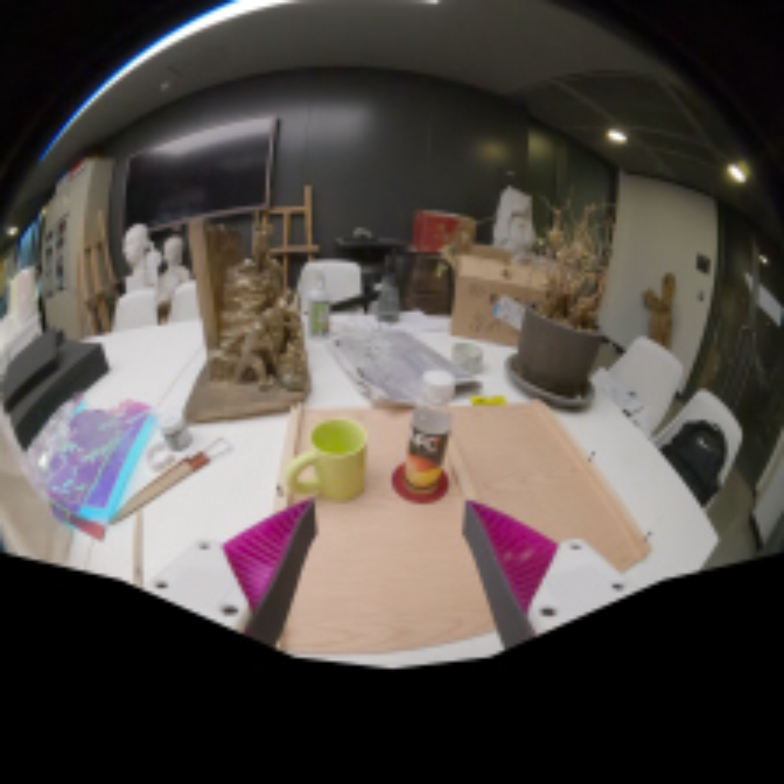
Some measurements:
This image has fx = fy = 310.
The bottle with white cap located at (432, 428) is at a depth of 389mm.
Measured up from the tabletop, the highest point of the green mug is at 100mm.
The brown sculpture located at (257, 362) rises 337mm from the tabletop.
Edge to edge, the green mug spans 87mm.
